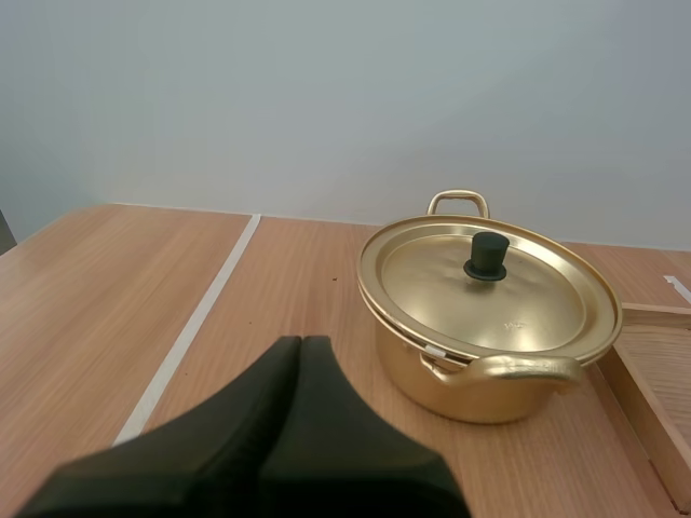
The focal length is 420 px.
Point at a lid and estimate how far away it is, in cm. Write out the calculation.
Position in the image: (473, 286)
Edges: (382, 229), (594, 359)
Span in the image = sqrt((594 - 382)^2 + (359 - 229)^2) = 249 px
Real span: about 16.7 cm
Depth = focal length * real span / span in the image = 420 * 16.7 / 249 = 28.2 cm
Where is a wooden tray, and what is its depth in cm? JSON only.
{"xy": [646, 369], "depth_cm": 30.5}
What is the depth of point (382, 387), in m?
0.289
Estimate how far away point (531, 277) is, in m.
0.292
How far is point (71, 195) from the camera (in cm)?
51.0
